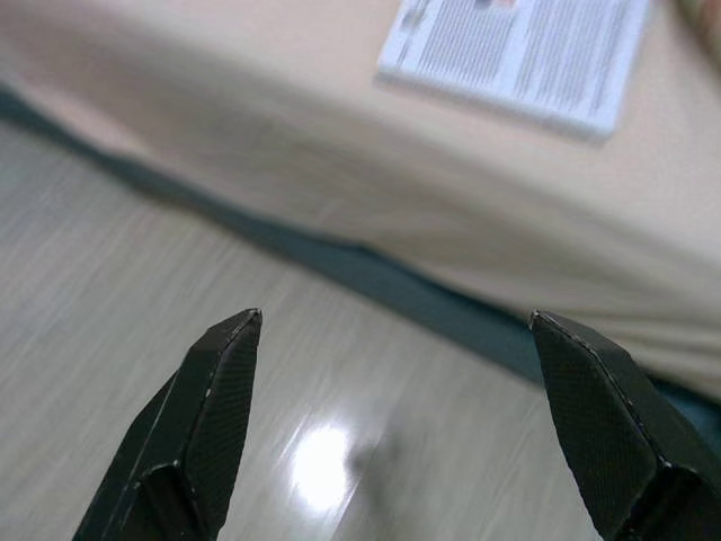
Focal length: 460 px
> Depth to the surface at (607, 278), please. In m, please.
0.289 meters, roughly.
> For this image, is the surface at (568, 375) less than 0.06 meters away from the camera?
Nope.
